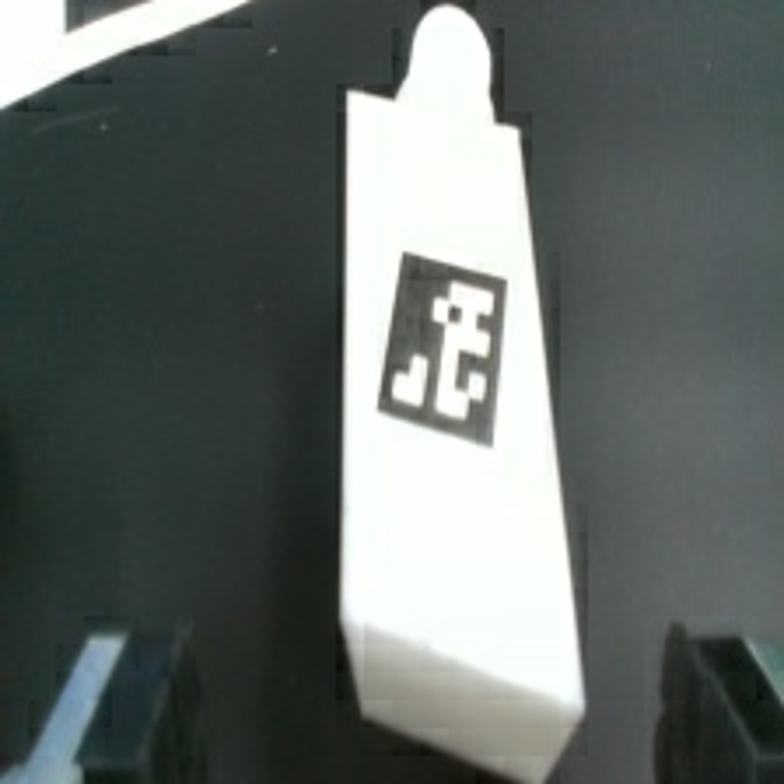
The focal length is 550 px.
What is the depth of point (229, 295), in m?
0.143
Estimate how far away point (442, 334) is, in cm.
9.5
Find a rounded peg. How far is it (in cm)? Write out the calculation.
Pixel: (446, 54)
Edge pixels: (411, 50), (493, 69)
Size in pixels = √((493 − 411)² + (69 − 50)²) = 84 px
Real size ≈ 2.0 cm
Depth = focal length × real size / size in pixels = 550 × 2.0 / 84 = 13.1 cm
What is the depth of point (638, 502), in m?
0.121
